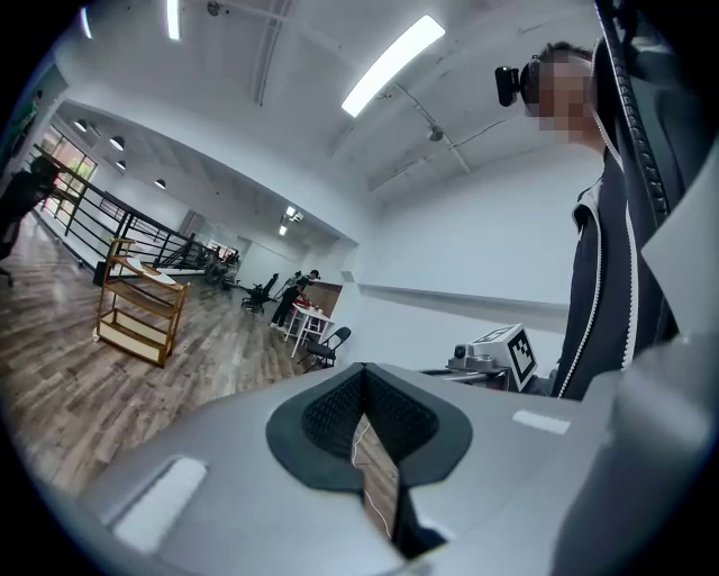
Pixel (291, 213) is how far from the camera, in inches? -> 162.9 in.
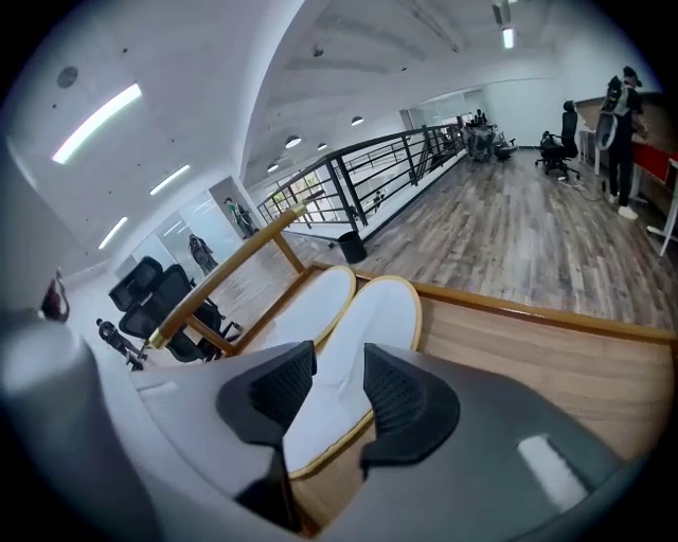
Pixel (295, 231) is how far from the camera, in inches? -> 128.5 in.
